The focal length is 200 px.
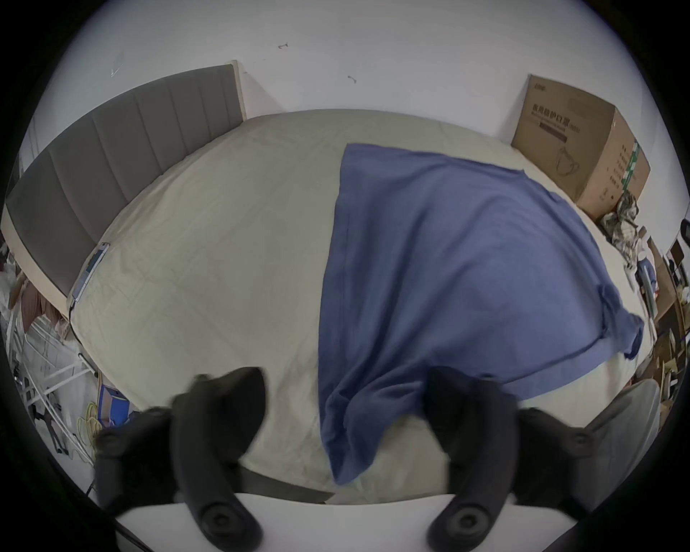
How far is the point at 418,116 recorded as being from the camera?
29.60 inches

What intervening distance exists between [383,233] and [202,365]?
0.225 meters

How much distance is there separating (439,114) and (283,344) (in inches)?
46.88

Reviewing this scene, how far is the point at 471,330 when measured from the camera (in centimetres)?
14.9

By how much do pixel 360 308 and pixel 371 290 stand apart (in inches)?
0.79

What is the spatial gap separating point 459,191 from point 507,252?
5.18 inches

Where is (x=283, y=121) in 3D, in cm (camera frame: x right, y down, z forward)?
(-24.7, -61.9, 63.4)

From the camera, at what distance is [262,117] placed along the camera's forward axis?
31.05 inches

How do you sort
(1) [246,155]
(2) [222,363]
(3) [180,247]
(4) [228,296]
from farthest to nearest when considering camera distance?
(1) [246,155]
(3) [180,247]
(4) [228,296]
(2) [222,363]

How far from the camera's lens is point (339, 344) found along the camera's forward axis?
151mm

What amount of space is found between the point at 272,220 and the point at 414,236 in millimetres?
173

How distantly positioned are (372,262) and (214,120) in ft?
3.218

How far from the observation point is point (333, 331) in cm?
15.7

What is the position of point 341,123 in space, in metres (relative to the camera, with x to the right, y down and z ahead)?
(-0.013, -0.507, 0.552)

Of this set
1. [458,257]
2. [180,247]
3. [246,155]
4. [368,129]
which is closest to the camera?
[458,257]

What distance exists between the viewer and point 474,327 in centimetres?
15.0

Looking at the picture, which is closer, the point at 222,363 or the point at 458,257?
the point at 222,363

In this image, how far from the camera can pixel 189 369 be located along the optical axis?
0.132 metres

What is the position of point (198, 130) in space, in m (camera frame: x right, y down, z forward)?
(-0.586, -0.585, 0.531)

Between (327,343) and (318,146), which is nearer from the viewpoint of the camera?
(327,343)

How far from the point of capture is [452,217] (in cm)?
23.9

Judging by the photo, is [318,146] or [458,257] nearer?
[458,257]

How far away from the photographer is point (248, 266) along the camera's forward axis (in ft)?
0.650
